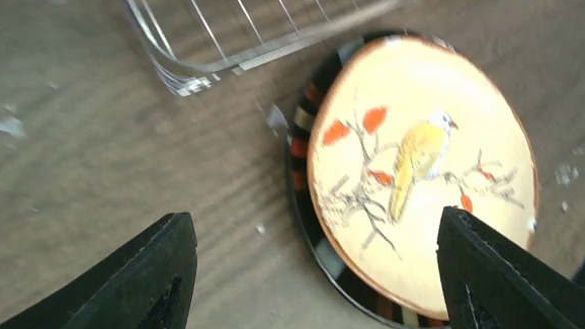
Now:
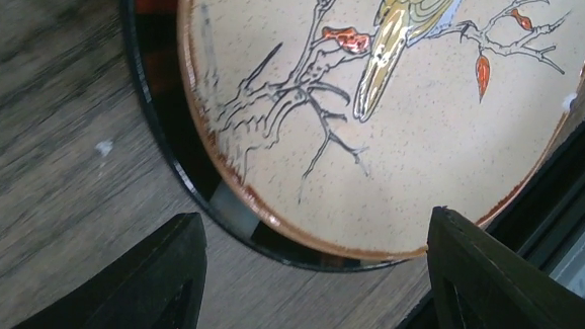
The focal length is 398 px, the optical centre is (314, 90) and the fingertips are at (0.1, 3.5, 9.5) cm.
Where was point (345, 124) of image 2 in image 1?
[384, 225]
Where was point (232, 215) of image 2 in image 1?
[326, 262]
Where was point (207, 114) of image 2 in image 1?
[317, 198]
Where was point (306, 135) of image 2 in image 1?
[362, 226]
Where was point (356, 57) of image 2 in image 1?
[387, 187]
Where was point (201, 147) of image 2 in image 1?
[314, 211]
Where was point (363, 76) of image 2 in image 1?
[391, 198]
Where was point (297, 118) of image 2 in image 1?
[357, 216]
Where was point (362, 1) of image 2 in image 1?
[387, 159]
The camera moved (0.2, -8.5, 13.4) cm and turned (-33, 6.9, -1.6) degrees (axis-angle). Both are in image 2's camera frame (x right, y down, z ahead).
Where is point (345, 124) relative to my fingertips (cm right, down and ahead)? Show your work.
Same point in image 1: (384, 225)
Lens distortion: small
Corrected for the turn = (384, 225) rotated by (33, -6.9, 1.6) degrees = (333, -10)
Shift in y = -10 − 124 = -134 px
Pixels from centre = -10 − 90 = -100 px
Depth = (focal length × move down − pixels from centre × move ahead) / shift = (398 × (-8.5) − (-100) × 13.4) / (-134) = (-3383 − (-1340)) / (-134) = -2043 / (-134) = 15.2 cm
Right of the camera = (x − centre x) × depth / focal length = (345 − 314) × 15.2 / 398 = 1.2 cm
Down from the camera = (y − centre y) × depth / focal length = (124 − 90) × 15.2 / 398 = 1.3 cm
From the fingertips = (right, down, depth) − fingertips = (1.2, 1.3, 15.2) − (0.1, 3.5, 9.5) = (1.1, -2.2, 5.7) cm
Would closing now pinch that exact spot? no
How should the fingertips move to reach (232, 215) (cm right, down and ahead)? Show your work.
Same point in image 1: (326, 262)
Lens distortion: small
Corrected for the turn = (326, 262) rotated by (33, -6.9, 1.6) degrees = (276, 22)
Shift in y = 22 − 215 = -193 px
Pixels from centre = 22 − 90 = -68 px
Depth = (focal length × move down − pixels from centre × move ahead) / shift = (398 × (-8.5) − (-68) × 13.4) / (-193) = (-3383 − (-911.2)) / (-193) = -2471.8 / (-193) = 12.8 cm
Right of the camera = (x − centre x) × depth / focal length = (232 − 314) × 12.8 / 398 = -2.6 cm
Down from the camera = (y − centre y) × depth / focal length = (215 − 90) × 12.8 / 398 = 4.0 cm
From the fingertips = (right, down, depth) − fingertips = (-2.6, 4.0, 12.8) − (0.1, 3.5, 9.5) = (-2.7, 0.5, 3.3) cm
Would closing now pinch that exact spot? no
